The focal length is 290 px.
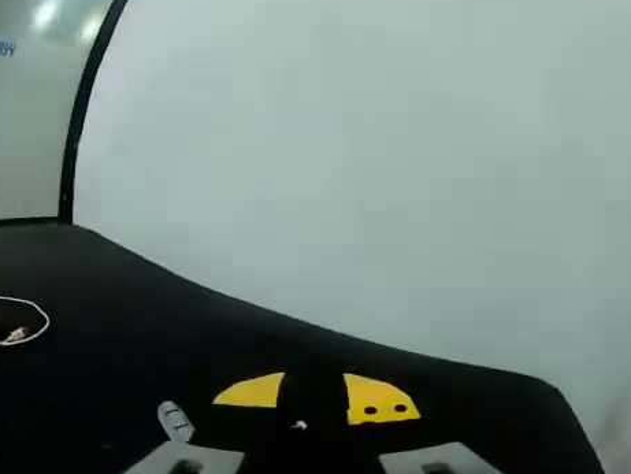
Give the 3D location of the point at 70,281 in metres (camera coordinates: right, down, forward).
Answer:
(-0.377, 0.066, 0.323)

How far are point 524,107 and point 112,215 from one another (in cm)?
82.0

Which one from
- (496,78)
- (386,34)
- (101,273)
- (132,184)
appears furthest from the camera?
(132,184)

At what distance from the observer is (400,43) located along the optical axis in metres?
0.321

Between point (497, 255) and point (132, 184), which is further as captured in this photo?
point (132, 184)

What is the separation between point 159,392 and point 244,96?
16.56 inches

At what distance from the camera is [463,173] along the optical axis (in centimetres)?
30.7

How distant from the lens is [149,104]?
510 mm

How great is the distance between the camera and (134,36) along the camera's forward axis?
546mm

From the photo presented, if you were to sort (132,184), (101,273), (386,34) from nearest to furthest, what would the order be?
(386,34) < (101,273) < (132,184)

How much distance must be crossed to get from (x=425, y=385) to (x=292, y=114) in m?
0.385

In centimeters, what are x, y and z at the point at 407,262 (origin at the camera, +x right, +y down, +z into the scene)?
(11.2, 3.1, 34.0)

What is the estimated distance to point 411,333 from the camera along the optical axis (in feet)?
1.122

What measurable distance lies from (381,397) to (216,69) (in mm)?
540

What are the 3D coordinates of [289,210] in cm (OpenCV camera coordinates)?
(-3.6, -3.7, 39.5)

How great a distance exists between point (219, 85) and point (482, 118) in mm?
414

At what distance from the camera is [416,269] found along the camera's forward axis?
33.6 centimetres

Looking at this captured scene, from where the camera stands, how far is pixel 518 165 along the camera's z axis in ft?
0.913

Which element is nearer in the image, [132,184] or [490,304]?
[490,304]

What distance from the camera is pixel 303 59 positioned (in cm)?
37.6

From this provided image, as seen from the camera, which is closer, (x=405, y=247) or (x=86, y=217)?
(x=405, y=247)

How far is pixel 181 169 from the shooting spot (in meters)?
0.473

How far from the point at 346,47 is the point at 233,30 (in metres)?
0.237
